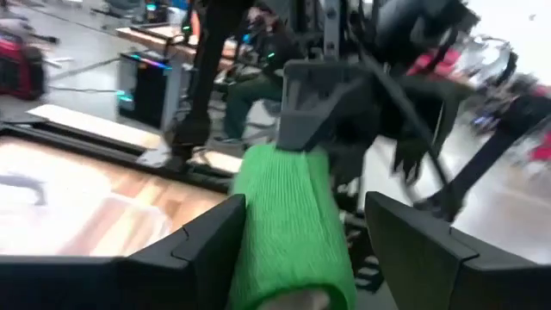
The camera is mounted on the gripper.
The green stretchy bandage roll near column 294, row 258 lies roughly 27 millimeters from the fingertips.
